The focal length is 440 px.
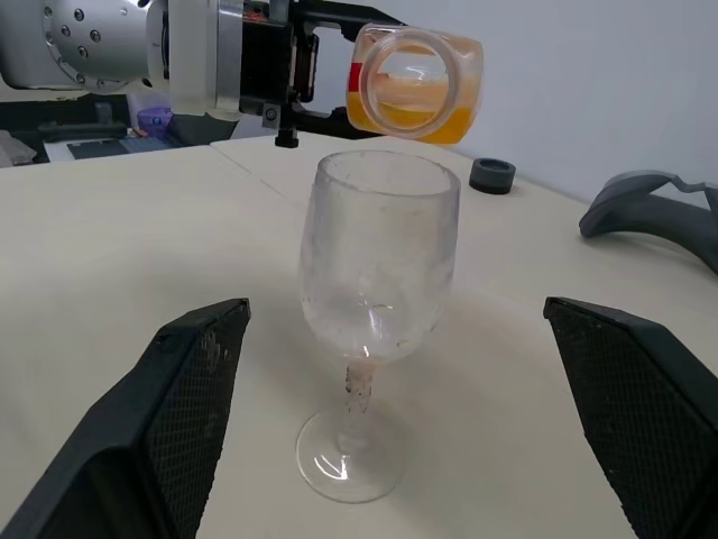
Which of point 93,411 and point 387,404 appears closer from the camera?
point 93,411

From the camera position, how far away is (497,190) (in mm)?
650

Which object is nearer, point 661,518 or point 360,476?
point 661,518

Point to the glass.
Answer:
(379, 270)

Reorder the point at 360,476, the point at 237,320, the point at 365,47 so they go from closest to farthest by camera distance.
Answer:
1. the point at 237,320
2. the point at 365,47
3. the point at 360,476

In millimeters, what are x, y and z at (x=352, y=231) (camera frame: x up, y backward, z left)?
(15, -171, 0)

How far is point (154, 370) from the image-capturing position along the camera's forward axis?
0.221ft

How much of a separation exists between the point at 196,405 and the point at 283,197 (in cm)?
54.7

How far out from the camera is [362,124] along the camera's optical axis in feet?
0.653

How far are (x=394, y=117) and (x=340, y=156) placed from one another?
0.034 metres

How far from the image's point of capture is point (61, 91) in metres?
0.237

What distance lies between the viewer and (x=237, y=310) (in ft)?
0.320

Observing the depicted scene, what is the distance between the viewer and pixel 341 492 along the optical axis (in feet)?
0.811

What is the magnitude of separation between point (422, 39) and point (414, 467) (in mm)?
229

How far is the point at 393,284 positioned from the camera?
18.1cm

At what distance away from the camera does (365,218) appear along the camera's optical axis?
167mm

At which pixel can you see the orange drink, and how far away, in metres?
(417,113), 0.188 metres

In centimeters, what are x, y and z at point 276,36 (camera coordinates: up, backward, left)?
(11.1, -20.9, 3.6)

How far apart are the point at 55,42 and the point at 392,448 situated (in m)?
0.293
